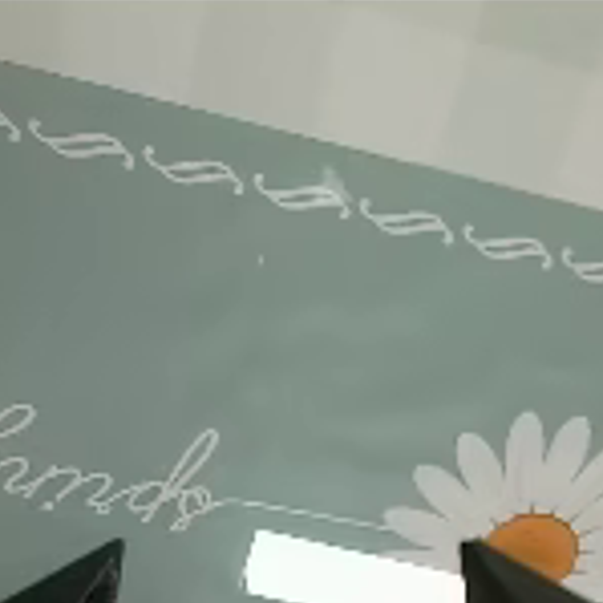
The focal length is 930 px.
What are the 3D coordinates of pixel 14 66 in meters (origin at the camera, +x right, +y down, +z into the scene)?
(-0.088, -0.072, 0.291)

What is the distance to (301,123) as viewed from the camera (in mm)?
301

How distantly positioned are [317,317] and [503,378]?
0.235ft

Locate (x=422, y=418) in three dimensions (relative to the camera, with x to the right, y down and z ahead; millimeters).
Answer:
(44, 43, 337)

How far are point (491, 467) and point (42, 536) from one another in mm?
172

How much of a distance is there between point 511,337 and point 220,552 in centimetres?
13.7

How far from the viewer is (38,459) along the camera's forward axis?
0.34m

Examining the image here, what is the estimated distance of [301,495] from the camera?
34.5 centimetres

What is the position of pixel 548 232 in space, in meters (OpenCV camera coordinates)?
(0.083, -0.023, 0.317)

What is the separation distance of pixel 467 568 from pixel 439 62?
16.9 centimetres

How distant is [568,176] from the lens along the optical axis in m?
0.31

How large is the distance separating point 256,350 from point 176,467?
5.6cm

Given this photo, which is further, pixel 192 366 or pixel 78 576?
pixel 192 366

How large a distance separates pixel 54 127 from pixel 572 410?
20.5 centimetres

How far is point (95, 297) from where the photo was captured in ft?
1.04

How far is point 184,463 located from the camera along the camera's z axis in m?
0.34

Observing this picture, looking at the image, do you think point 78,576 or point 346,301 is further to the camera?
point 346,301

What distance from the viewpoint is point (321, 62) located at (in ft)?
0.97

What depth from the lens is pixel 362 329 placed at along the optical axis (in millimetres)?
325

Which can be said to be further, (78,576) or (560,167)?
(560,167)

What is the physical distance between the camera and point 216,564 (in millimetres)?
354
